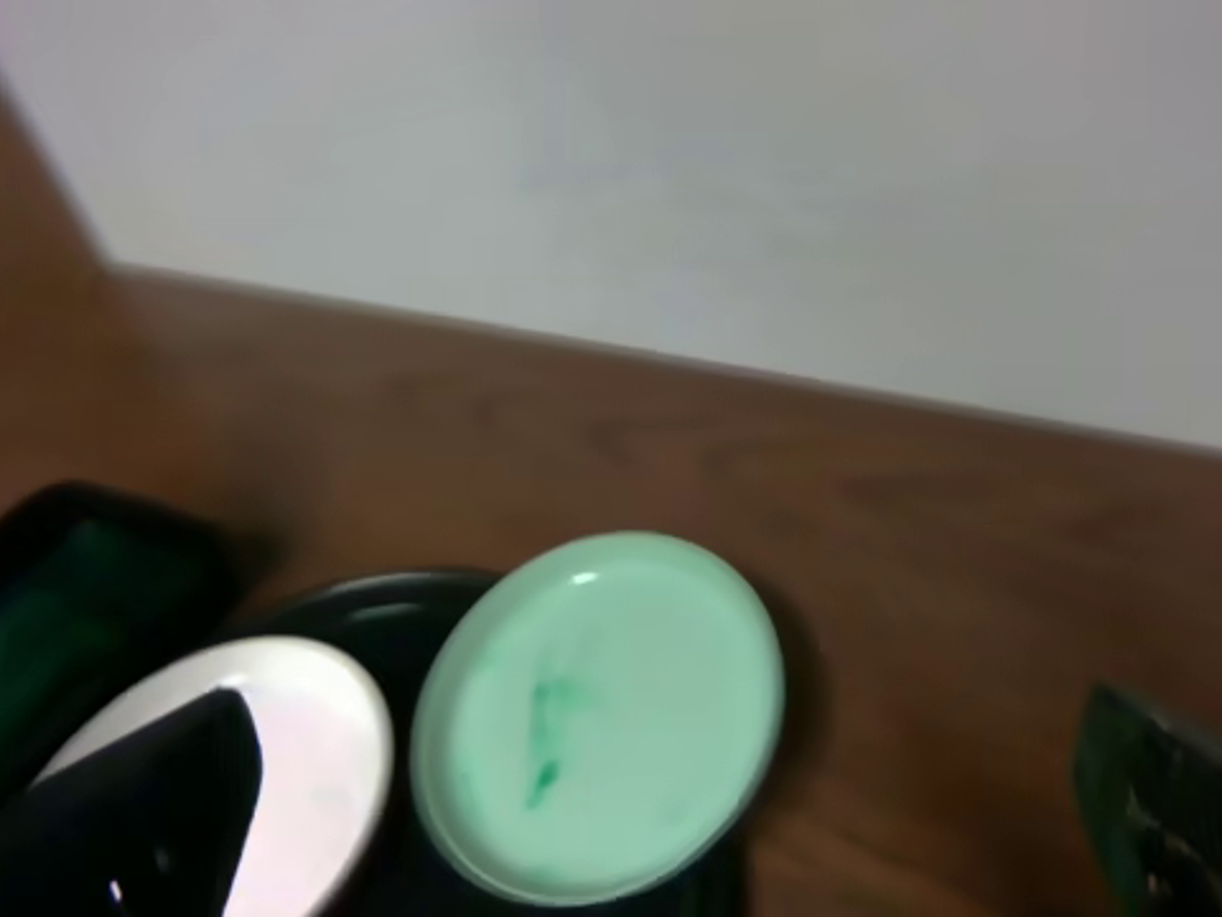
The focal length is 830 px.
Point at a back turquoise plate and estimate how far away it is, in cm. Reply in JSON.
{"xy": [596, 724], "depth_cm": 41.1}
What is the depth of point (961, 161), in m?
0.47
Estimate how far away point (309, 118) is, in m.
0.66
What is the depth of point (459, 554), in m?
0.54
